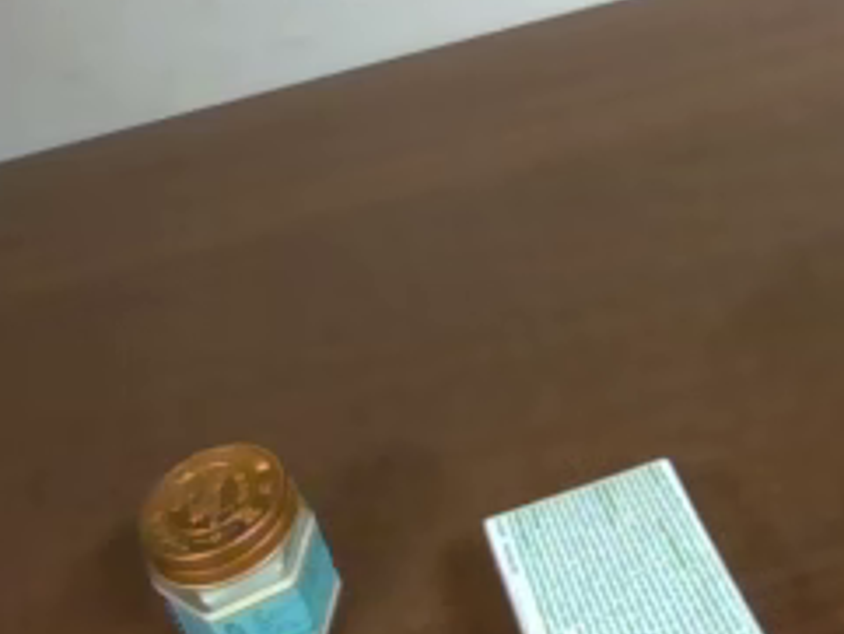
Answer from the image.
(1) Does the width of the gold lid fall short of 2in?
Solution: yes
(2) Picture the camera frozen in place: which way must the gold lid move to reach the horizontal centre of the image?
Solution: right
